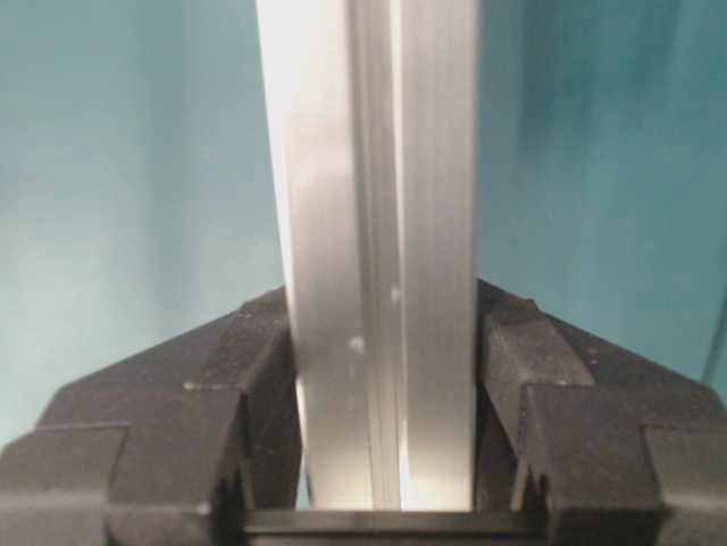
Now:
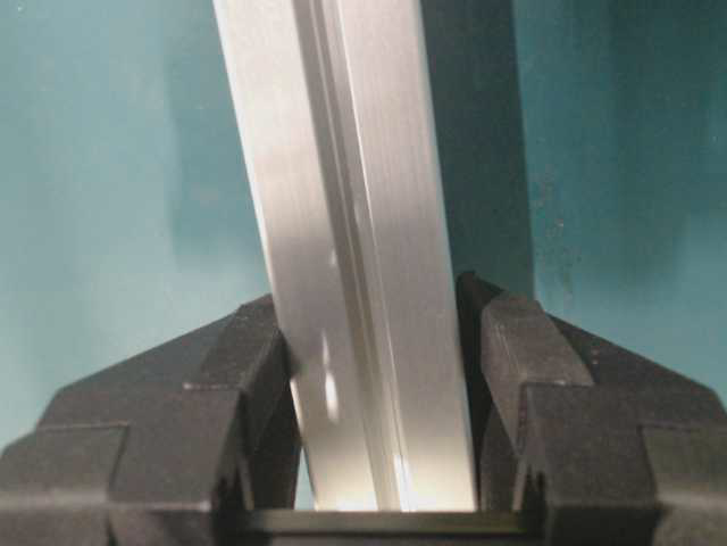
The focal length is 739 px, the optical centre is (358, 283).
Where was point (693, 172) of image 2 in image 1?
[543, 109]
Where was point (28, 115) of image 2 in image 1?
out of view
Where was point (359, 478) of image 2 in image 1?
moved
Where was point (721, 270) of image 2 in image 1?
[547, 168]
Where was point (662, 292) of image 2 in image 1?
[513, 173]
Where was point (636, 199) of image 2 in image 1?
[510, 117]
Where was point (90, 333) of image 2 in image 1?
[190, 118]
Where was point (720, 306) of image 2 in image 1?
[542, 188]
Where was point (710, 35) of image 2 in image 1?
[567, 37]
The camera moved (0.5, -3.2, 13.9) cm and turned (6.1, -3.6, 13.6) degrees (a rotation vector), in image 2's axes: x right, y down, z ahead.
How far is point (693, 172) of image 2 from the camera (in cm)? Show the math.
Match in image 1: (543, 109)
Lens distortion: small
Without the rotation = (543, 109) rotated by (-6.1, 3.6, -13.6) degrees = (551, 144)
Disparity in x = 551 - 693 = -142 px
Pixels from centre = 551 - 358 = 193 px
Depth = (focal length * move right - pixels from centre * move ahead) / disparity = (739 * 0.5 - 193 * 13.9) / (-142) = (369.5 - 2682.7) / (-142) = -2313.2 / (-142) = 16.3 cm
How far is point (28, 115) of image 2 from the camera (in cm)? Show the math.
Match in image 1: out of view, so can't triangulate
Depth by eye ≈ 16.6 cm
